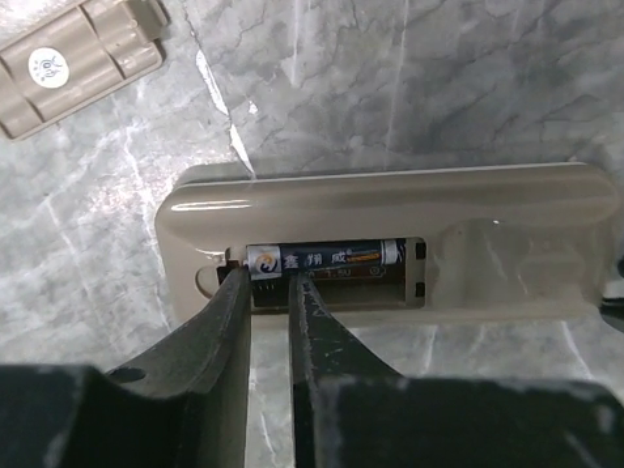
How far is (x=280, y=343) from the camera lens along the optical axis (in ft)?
0.614

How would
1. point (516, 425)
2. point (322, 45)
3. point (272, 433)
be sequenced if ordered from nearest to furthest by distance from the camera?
point (516, 425) < point (322, 45) < point (272, 433)

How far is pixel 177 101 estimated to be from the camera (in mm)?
146

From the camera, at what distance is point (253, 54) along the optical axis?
14.0 cm

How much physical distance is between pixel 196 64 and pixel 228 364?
9.1 centimetres

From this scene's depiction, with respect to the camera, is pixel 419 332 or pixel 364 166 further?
pixel 419 332

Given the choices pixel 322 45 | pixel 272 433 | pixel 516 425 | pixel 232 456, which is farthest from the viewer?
pixel 272 433

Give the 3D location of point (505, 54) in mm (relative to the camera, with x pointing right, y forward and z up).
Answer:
(53, 139, 49)

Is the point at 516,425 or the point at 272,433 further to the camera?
the point at 272,433

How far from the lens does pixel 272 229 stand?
14.5 cm

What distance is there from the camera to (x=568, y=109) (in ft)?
0.480

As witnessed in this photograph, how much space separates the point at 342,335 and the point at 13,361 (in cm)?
15.8

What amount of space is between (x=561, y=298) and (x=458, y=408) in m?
0.135

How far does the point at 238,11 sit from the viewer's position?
134 millimetres

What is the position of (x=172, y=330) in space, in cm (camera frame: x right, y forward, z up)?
(-5.1, 18.5, -3.5)

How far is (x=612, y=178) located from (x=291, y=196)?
3.86 inches

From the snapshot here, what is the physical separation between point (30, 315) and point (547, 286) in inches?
6.86

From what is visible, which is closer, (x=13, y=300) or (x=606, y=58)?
(x=606, y=58)

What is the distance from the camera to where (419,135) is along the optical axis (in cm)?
15.0

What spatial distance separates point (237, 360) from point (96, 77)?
3.64 inches

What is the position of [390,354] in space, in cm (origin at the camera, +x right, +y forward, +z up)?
(2.9, 19.0, -4.4)

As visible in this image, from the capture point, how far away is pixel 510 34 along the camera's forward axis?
0.449 ft

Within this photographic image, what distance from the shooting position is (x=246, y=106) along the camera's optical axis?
14.6 cm
